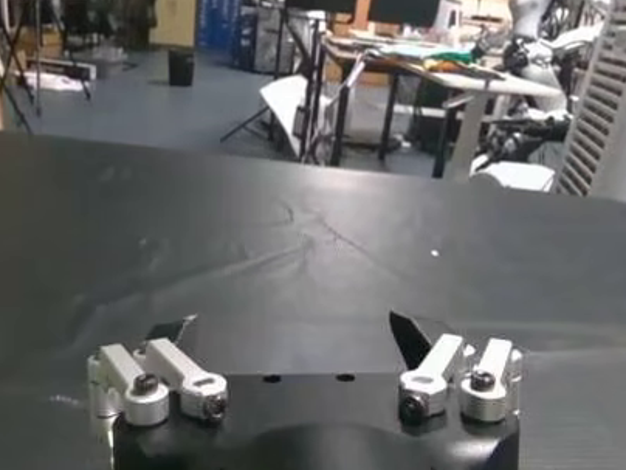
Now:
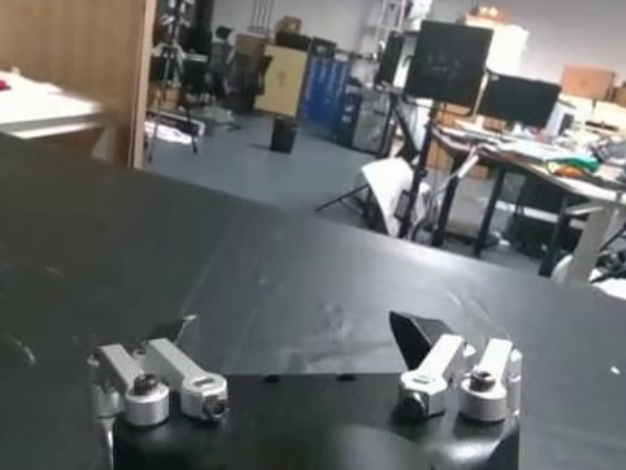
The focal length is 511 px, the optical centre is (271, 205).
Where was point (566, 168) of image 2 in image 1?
[442, 63]
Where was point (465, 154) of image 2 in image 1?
[352, 62]
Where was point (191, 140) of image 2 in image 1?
[82, 86]
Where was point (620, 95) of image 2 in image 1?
out of view
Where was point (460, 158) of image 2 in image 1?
[348, 67]
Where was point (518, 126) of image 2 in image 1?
[407, 28]
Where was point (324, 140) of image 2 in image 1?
[225, 67]
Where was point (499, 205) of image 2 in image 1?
[397, 108]
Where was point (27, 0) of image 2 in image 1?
out of view
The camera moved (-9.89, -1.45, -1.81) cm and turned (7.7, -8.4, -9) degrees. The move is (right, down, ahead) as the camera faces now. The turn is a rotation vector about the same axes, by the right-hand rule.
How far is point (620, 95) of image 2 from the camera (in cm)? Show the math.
In image 1: out of view, so can't triangulate
Depth ~ 634.3 cm
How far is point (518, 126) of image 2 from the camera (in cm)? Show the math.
In image 1: (407, 28)
Lens distortion: small
Corrected for the turn = (407, 28) rotated by (-7.7, 8.4, 9) degrees = (506, 124)
Shift in x = 506 - 518 = -12 px
Pixels from centre = 506 - 271 = 235 px
Depth = (focal length * move right - pixels from centre * move ahead) / shift = (511 * (-9.89) - 235 * (-1.81)) / (-12) = (-5053.79 - (-425.35)) / (-12) = -4628.44 / (-12) = 385.7 cm
